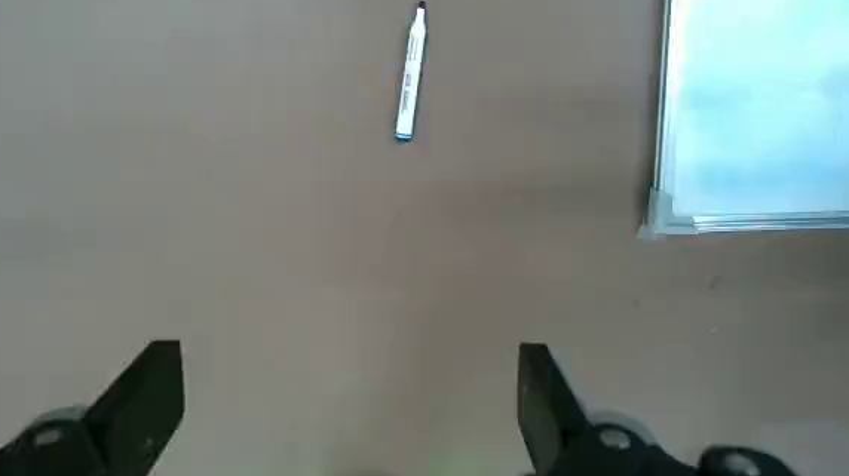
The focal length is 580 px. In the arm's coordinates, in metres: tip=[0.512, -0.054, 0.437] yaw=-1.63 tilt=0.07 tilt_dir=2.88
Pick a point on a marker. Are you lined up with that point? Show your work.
Marker: pixel (413, 76)
Where the gripper would land: (389, 132)
Error right in the image ≈ 0.025 m
Error up in the image ≈ 0.058 m
Image right, in the arm's axes = (cos(yaw), sin(yaw)) = (cos(-1.63), sin(-1.63)) = (-0.059, -0.998)
Image up, in the arm's axes = (-sin(yaw), cos(yaw)) = (0.998, -0.059)
Move = error right · image right + error up · image up = 0.025 · (-0.059, -0.998) + 0.058 · (0.998, -0.059) = (0.056, -0.028) m
Goal = tip + move = (0.512, -0.054) + (0.056, -0.028) = (0.568, -0.082) m
Distance to move = √(0.056² + (-0.028)²) = 0.063 m
Lined up (within 0.02 m)? 0.063 ≥ 0.02, so no
